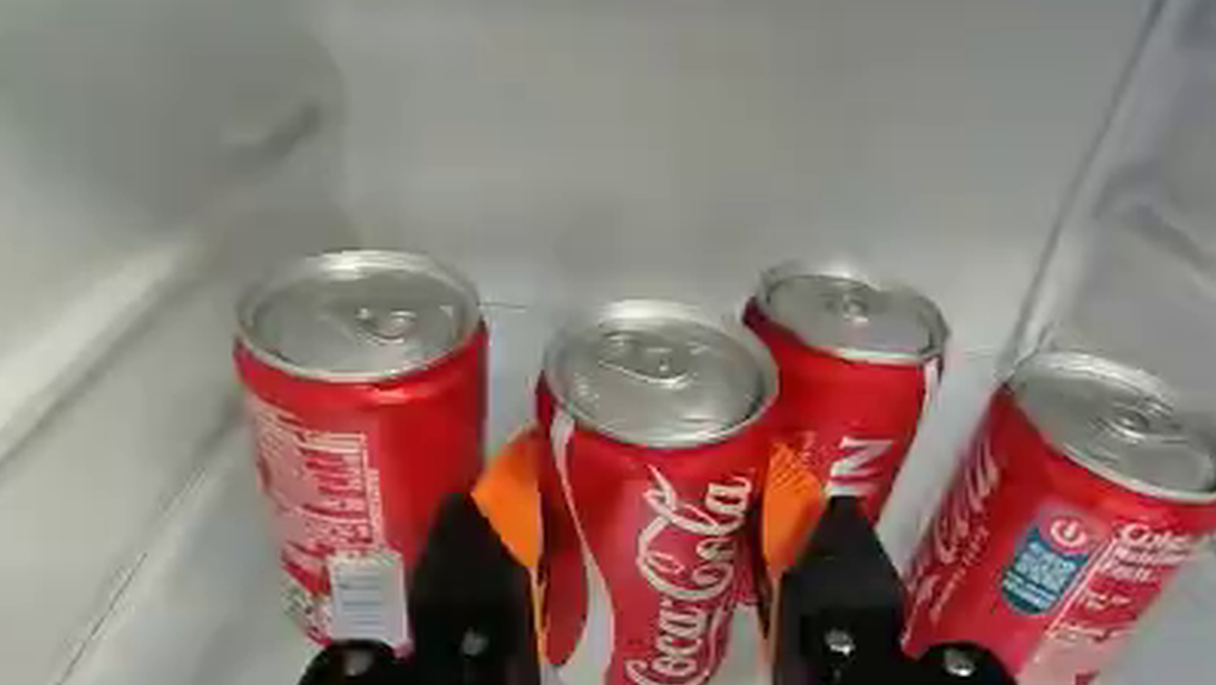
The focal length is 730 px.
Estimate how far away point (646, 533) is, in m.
0.150
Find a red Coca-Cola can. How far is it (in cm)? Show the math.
Position in the image: (655, 396)
Opposite edges: (545, 506), (756, 506)
Size in pixels = 756 - 545 = 211 px
Physical size ≈ 4.4 cm
Distance = focal length × physical size / size in pixels = 730 × 4.4 / 211 = 15.2 cm
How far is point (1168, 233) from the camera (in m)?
0.332
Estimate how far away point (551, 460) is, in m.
0.152
